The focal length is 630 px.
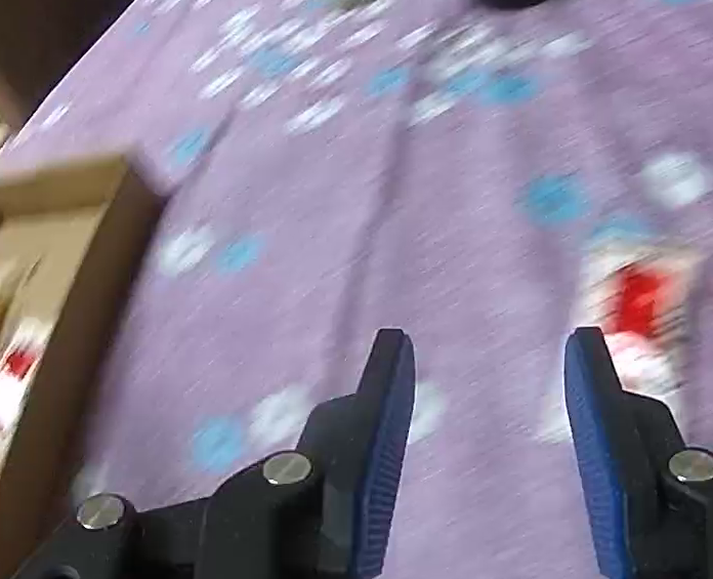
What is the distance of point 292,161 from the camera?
30.9cm

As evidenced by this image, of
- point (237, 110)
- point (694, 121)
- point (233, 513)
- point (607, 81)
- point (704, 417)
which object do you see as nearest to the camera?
point (233, 513)

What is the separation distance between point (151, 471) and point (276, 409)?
64 millimetres

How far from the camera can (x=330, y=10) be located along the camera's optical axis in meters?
0.397

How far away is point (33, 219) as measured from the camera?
403 mm

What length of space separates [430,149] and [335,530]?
0.715 ft

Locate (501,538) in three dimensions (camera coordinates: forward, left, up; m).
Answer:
(0.174, -0.039, -0.075)

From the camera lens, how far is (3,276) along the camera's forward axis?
0.379m

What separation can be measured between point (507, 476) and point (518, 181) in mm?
117

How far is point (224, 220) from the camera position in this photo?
30.6 centimetres

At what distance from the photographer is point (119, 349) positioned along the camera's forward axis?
0.289 meters

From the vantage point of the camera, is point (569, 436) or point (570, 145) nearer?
point (569, 436)

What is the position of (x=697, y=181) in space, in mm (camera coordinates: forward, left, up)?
(202, -123, 37)

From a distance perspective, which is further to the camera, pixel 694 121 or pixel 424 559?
pixel 694 121

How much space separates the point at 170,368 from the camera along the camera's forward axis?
0.270 m

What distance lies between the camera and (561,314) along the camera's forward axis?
0.203 metres

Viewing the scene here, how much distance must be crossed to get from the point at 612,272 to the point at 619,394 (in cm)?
11.1

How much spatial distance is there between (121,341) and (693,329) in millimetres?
247

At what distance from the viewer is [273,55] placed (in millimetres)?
391

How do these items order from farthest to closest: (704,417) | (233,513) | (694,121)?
(694,121) → (704,417) → (233,513)

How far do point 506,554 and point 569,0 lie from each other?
27.1cm

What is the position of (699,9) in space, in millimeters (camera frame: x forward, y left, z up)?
(247, -162, 132)

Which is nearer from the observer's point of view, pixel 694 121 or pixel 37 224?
pixel 694 121
